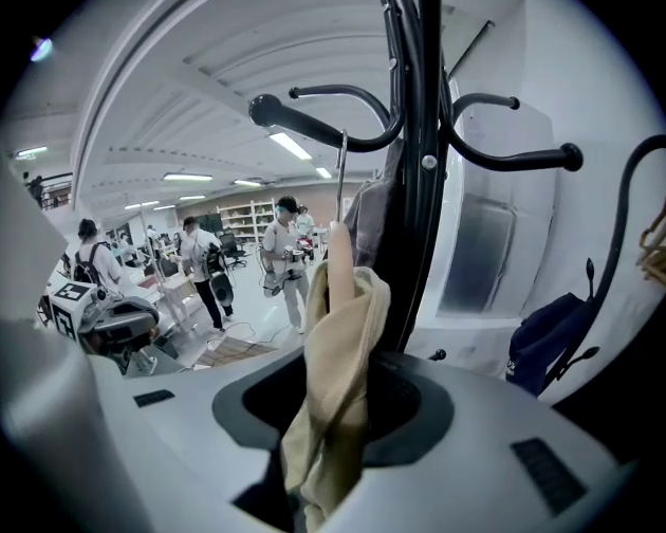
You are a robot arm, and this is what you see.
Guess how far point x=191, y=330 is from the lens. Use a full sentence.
The camera is separated from point x=191, y=330 by 75.1 in.
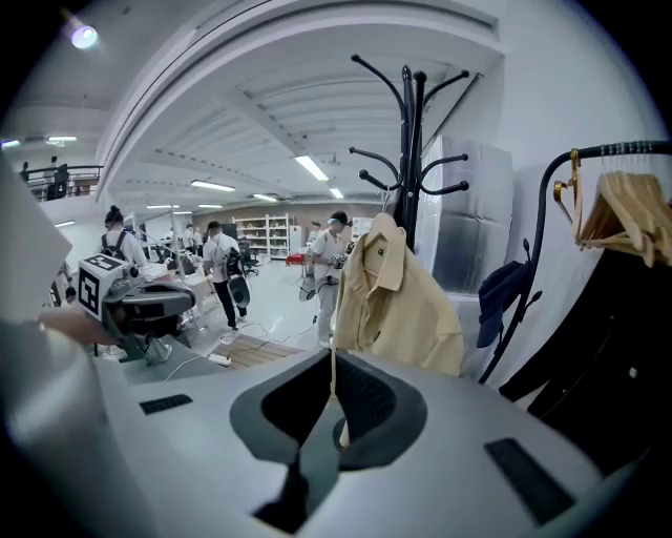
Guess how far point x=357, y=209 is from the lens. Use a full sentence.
The camera is separated from point x=357, y=209 by 190.2 in.
